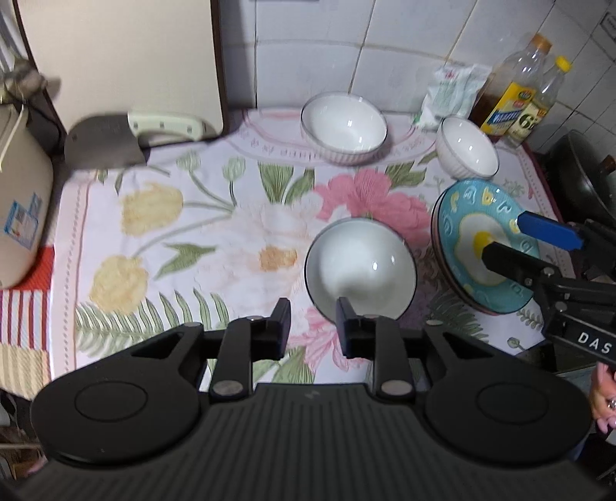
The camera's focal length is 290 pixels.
From the viewpoint of this photo, point (181,142) is thirty-nine centimetres away.
The depth of point (123,257) is thirty-one centimetres.
Of point (74,245) and point (118,175), the shallower in depth is point (74,245).
The z-distance from the camera to point (218,379) is six centimetres.
The distance from the camera to point (445,125) is forty centimetres.
In camera coordinates, point (362,125) has a depth of forty centimetres.
Measured in 3D, the distance from point (123,257) to point (118,175) is thirteen centimetres.
